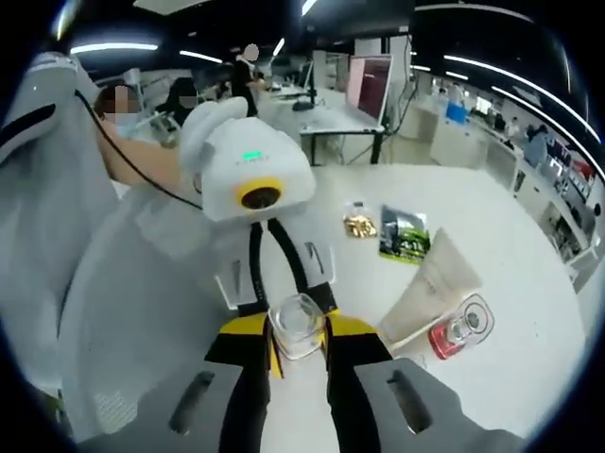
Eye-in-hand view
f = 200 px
depth at the cream tube seen at x=430, y=288: 14.4 centimeters.
the green sachet seen at x=404, y=233 z distance from camera: 38.5 centimeters.
pixel x=268, y=246/pixel x=354, y=96 farther from lens: Pixel x=354, y=96.
spatial distance the green sachet seen at x=404, y=233 to pixel x=469, y=219: 26.8 centimeters.
Euclidean distance pixel x=354, y=96 to the cream tube seen at x=430, y=288: 75.8 centimeters.
sensor-to-pixel x=286, y=269 distance: 33.7 centimeters.
relative depth pixel x=412, y=133 wrt pixel x=469, y=219: 242.5 centimeters.
distance from camera to the small gold packet seen at x=359, y=226: 40.7 centimeters.
